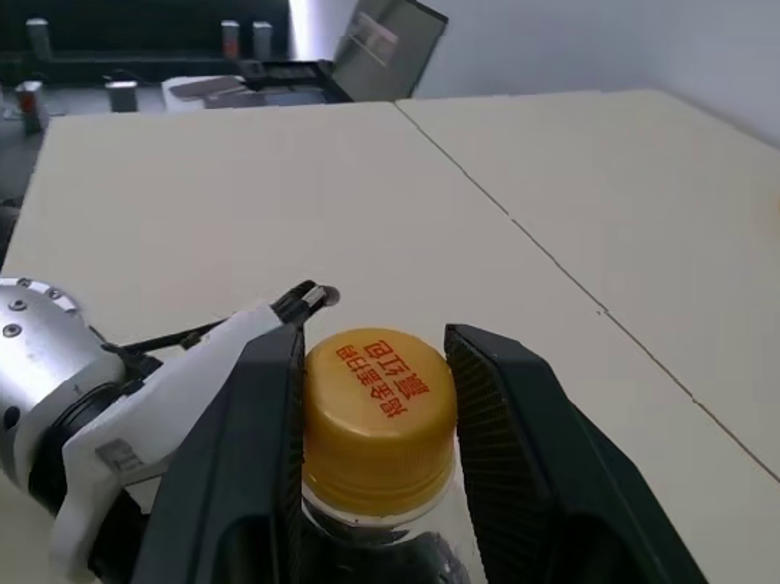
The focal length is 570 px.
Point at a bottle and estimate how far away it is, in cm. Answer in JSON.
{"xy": [390, 561], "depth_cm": 9.9}
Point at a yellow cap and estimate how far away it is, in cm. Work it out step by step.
Location: (379, 392)
Opposite edges: (378, 516), (381, 329)
Span in the image = √((381 − 378)² + (516 − 329)²) = 187 px
Actual span ≈ 3.0 cm
Depth = focal length × actual span ÷ span in the image = 570 × 3.0 ÷ 187 = 9.1 cm
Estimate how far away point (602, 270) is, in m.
0.41
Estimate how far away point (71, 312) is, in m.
0.23
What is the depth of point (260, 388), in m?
0.07
